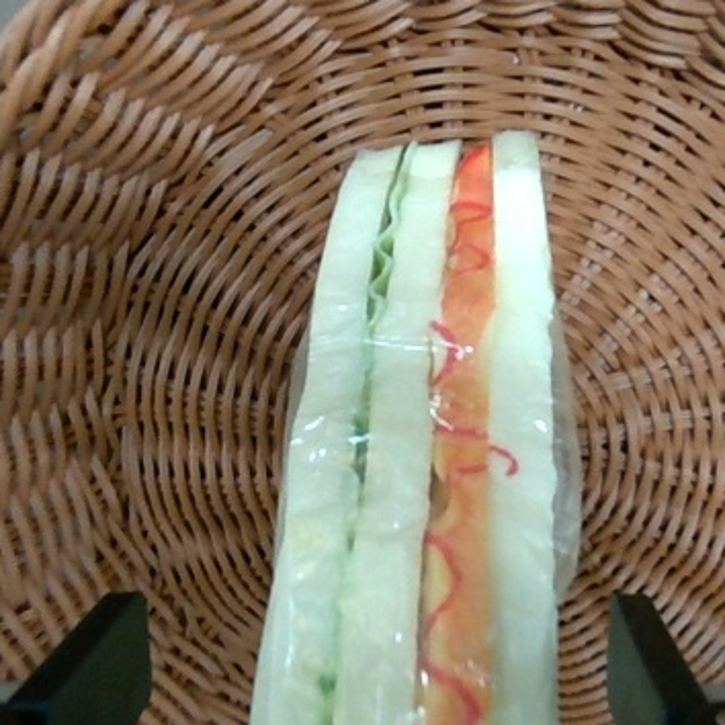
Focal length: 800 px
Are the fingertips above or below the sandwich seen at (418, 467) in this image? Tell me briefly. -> In the image, the fingertips are below the sandwich seen at (418, 467).
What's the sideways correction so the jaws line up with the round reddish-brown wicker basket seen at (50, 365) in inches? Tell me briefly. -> I'd say 3.7 inches to the left.
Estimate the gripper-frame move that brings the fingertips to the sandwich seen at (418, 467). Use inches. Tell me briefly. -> Roughly 0.3 inches to the right, 1.4 inches up and 0.5 inches back.
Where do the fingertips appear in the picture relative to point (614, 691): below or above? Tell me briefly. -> The fingertips appear above point (614, 691) in the picture.
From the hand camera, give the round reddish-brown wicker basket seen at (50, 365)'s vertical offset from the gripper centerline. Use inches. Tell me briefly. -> I'd say 1.6 inches up.
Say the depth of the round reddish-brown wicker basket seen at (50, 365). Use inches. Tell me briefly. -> Its depth is about 8.4 inches.
